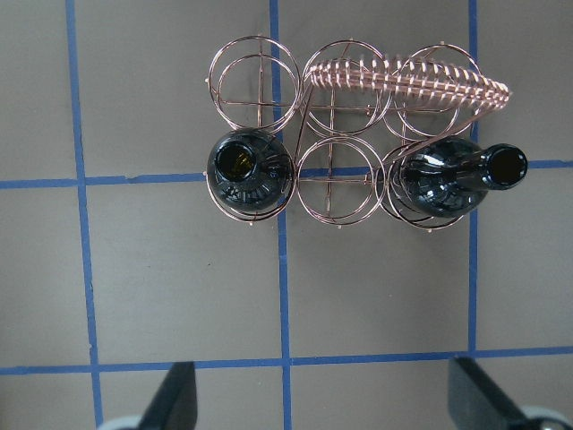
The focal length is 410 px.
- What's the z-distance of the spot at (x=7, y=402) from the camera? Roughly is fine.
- 53 cm
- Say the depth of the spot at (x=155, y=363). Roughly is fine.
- 53 cm
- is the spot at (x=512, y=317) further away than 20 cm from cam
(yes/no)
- Yes
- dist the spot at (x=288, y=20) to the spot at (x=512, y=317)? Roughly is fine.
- 46 cm
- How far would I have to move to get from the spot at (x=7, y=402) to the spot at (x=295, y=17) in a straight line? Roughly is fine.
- 61 cm
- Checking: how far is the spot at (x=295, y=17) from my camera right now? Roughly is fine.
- 49 cm
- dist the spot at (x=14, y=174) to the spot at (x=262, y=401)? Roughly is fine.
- 42 cm
